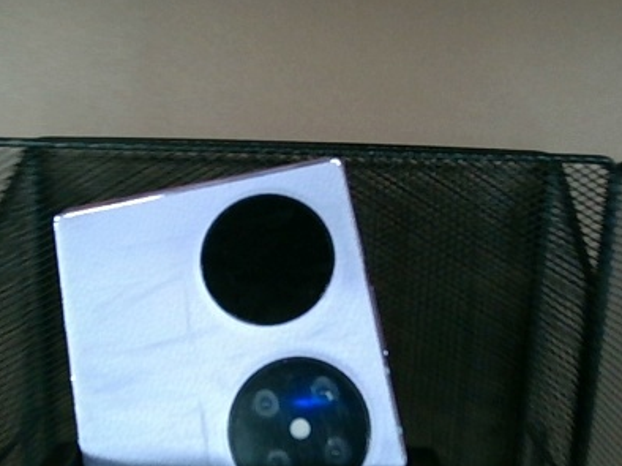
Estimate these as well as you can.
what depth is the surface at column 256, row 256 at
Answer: 14.3 cm
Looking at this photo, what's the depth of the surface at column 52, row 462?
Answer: 13.7 cm
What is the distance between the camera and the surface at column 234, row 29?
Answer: 27.8 cm
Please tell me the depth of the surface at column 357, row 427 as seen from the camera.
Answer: 13.5 cm
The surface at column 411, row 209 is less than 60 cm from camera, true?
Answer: yes
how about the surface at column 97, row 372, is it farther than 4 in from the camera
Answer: yes
